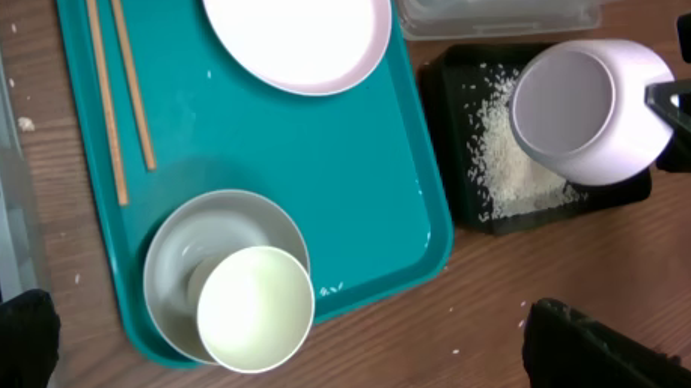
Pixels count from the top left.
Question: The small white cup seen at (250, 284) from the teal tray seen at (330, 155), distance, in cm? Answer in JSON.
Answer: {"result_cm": 16.8}

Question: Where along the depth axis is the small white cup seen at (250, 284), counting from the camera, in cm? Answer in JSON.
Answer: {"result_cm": 30.7}

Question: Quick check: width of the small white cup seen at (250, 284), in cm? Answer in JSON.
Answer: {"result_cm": 7.5}

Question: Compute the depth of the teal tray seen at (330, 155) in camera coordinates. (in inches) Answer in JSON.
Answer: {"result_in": 17.4}

